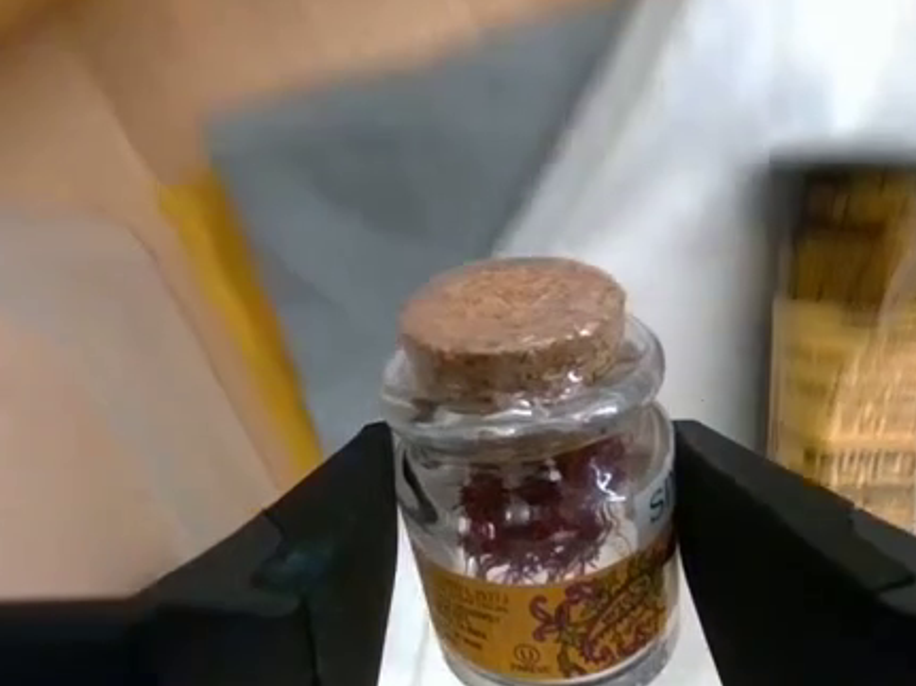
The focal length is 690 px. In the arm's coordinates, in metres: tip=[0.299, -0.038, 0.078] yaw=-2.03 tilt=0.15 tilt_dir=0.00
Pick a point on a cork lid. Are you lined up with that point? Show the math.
Cork lid: at (513, 326)
Going straight down, the gripper lands at: (529, 458)
Offset right in the picture ≈ -0.003 m
Offset up in the picture ≈ 0.025 m
Picture right, in the arm's axes = (cos(yaw), sin(yaw)) = (cos(-2.03), sin(-2.03)) = (-0.443, -0.896)
Picture up, in the arm's axes = (-sin(yaw), cos(yaw)) = (0.896, -0.443)
Move = offset right × picture right + offset up × picture up = -0.003 × (-0.443, -0.896) + 0.025 × (0.896, -0.443) = (0.024, -0.008) m
Goal = tip + move = (0.299, -0.038) + (0.024, -0.008) = (0.323, -0.046) m
Length of the move = √(0.024² + (-0.008)²) = 0.025 m
Lined up (within 0.02 m)? 0.025 ≥ 0.02, so no
